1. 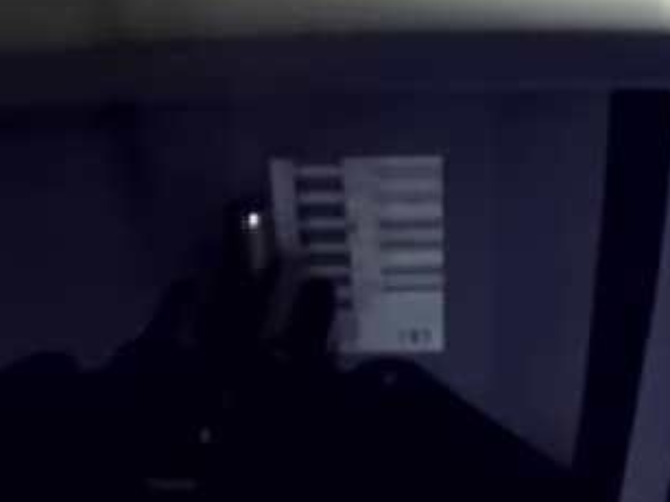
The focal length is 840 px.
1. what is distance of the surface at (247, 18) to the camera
About 164mm.
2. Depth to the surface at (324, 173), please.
About 174mm.
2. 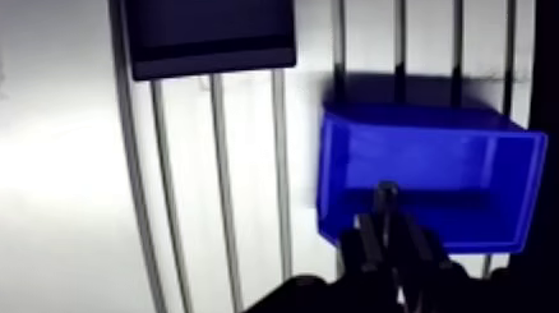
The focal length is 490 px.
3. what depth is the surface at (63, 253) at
About 430mm.
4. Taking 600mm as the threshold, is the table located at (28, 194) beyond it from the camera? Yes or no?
No.
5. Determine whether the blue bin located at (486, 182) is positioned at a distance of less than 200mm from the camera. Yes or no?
No.
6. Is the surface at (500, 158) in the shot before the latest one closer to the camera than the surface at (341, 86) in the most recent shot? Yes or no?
Yes.
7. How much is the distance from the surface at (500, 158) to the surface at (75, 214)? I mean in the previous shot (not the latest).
About 96mm.
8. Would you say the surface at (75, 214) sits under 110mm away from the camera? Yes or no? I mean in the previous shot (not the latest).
No.
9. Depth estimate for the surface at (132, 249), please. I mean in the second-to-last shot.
About 189mm.
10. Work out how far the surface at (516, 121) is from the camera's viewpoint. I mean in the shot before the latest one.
About 164mm.
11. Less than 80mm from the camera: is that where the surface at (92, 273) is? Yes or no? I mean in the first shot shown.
No.
